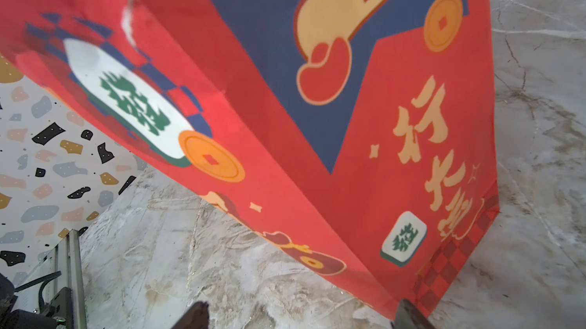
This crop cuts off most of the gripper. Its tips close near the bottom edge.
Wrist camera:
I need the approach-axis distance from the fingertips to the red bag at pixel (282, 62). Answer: 11 millimetres
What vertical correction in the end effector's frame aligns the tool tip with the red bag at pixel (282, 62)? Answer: 79 millimetres up
